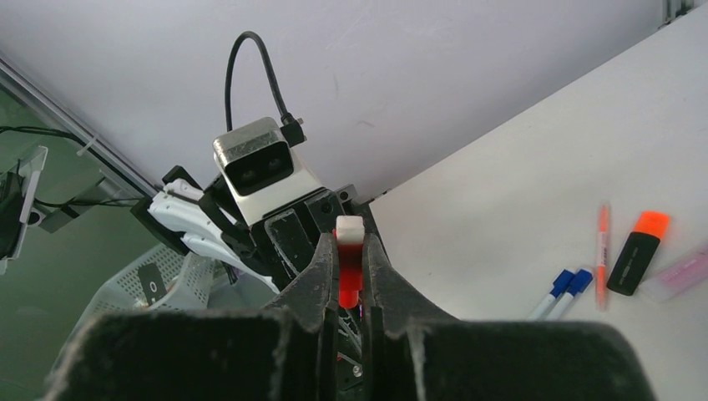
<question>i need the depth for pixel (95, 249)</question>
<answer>95.1 cm.</answer>
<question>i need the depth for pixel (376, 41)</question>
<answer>61.7 cm.</answer>
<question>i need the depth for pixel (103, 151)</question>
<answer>62.0 cm.</answer>
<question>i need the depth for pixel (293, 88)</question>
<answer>63.9 cm.</answer>
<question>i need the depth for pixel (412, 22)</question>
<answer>61.0 cm.</answer>
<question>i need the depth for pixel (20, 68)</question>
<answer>55.0 cm.</answer>
